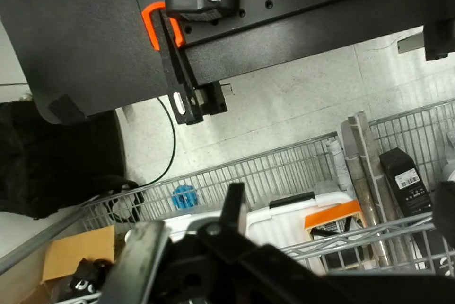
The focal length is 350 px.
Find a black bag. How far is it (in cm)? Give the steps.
Location: (48, 163)
Opposite edges: (31, 99), (65, 207)
Size in pixels = √((65 - 31)² + (207 - 99)²) = 113 px
Actual size ≈ 27.2 cm
Depth = focal length · actual size / size in pixels = 350 · 27.2 / 113 = 84.2 cm
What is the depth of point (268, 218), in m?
0.850
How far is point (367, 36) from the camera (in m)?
0.319
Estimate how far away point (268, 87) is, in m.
1.079
